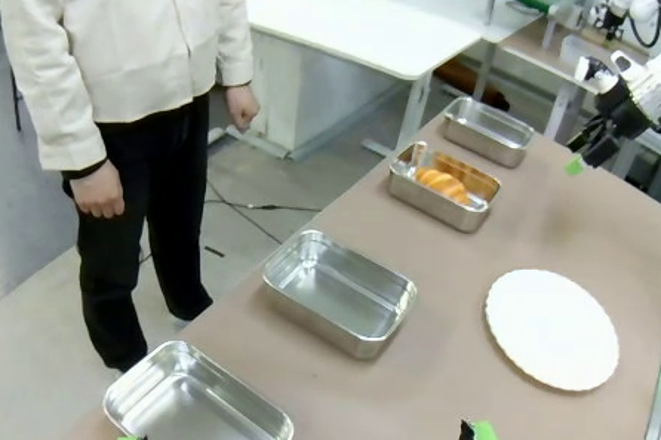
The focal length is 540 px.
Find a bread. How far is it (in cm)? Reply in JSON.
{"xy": [437, 181], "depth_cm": 91.0}
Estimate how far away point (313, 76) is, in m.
2.20
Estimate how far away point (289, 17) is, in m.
1.48
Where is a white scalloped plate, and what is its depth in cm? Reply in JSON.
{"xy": [547, 322], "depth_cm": 71.1}
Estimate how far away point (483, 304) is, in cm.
74.2
